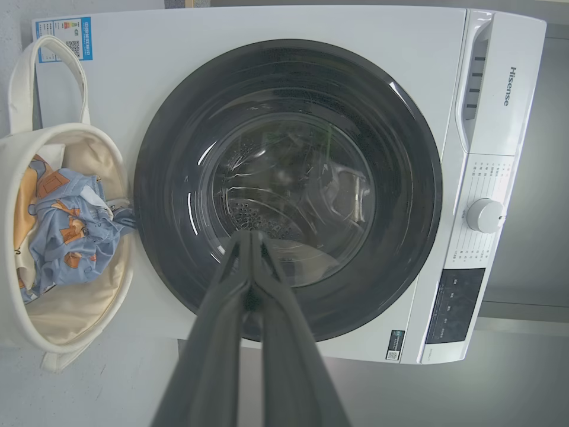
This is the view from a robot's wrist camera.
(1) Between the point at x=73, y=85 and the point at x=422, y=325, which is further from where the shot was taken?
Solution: The point at x=422, y=325.
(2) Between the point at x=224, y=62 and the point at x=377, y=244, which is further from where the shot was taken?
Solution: The point at x=377, y=244.
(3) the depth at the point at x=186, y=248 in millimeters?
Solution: About 501mm.
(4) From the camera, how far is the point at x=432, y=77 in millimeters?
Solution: About 442mm.
